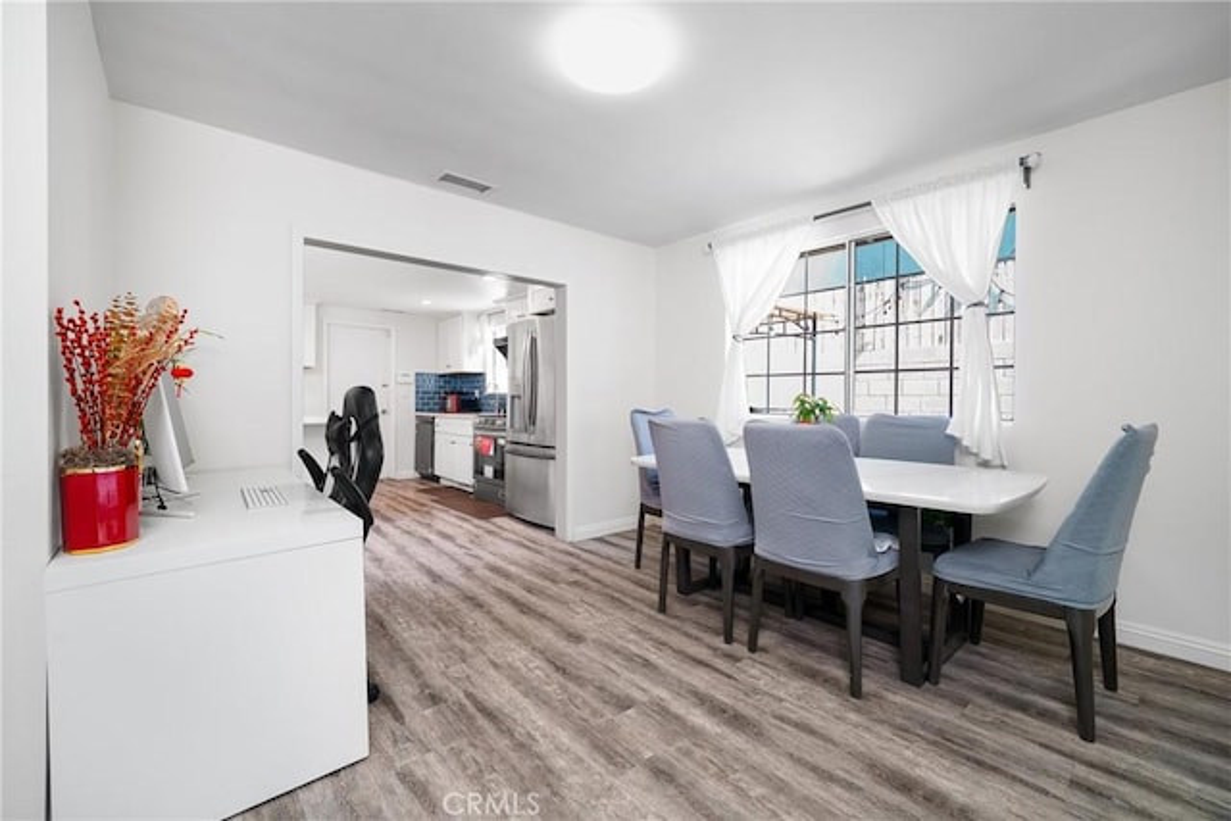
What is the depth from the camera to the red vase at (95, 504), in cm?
119.4
